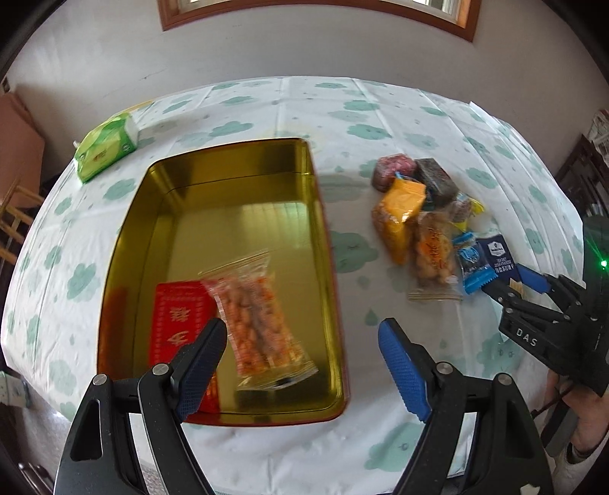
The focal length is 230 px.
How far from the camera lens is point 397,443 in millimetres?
127

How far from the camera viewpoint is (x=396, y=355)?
89 millimetres

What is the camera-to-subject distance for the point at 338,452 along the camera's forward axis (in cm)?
12.7

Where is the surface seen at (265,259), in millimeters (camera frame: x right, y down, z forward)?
(-29, 0, 181)

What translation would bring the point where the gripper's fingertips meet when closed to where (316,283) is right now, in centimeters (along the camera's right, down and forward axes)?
(1.2, -1.5, 6.2)

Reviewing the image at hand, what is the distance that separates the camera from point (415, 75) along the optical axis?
2.695ft

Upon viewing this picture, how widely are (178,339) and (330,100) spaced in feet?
1.414

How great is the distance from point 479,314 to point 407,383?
162 millimetres

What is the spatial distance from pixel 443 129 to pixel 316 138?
0.257 meters

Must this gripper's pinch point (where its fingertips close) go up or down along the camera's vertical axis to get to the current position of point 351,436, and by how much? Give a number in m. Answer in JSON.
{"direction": "down", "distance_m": 0.095}

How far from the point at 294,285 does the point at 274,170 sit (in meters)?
0.132

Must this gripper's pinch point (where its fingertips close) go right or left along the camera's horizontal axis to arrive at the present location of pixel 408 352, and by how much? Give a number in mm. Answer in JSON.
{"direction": "right", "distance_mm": 42}

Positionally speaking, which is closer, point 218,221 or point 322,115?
point 218,221

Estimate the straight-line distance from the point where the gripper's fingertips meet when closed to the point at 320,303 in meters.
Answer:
0.056

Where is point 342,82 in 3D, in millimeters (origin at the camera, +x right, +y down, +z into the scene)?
(89, -399, 416)

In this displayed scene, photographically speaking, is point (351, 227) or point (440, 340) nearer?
point (440, 340)

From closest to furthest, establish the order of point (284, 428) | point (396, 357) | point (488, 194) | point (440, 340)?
point (396, 357) → point (284, 428) → point (440, 340) → point (488, 194)

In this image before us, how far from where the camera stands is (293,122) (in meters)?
0.314

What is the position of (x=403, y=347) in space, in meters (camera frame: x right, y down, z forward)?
(0.041, 0.036, 0.086)

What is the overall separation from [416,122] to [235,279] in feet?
1.311

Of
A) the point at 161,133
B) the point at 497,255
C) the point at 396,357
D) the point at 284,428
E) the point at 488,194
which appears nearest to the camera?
the point at 396,357

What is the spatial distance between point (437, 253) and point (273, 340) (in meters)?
0.155

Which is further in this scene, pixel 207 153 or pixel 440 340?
pixel 207 153

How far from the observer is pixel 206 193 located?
0.793 feet

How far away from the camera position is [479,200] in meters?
0.245

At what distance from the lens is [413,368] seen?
0.242 feet

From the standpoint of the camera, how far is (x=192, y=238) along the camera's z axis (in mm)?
214
